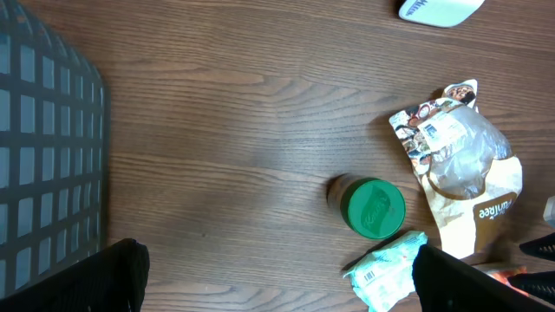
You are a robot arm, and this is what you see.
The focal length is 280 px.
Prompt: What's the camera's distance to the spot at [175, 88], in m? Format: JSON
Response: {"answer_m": 0.362}

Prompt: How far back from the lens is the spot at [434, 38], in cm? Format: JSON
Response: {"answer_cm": 39.1}

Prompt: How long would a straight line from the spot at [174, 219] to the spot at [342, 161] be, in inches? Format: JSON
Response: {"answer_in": 9.2}

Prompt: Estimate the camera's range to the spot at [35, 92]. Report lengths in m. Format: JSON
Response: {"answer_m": 0.198}

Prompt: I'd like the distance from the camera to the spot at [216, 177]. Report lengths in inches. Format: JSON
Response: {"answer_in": 14.5}

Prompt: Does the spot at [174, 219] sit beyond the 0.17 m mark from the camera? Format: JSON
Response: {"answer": true}

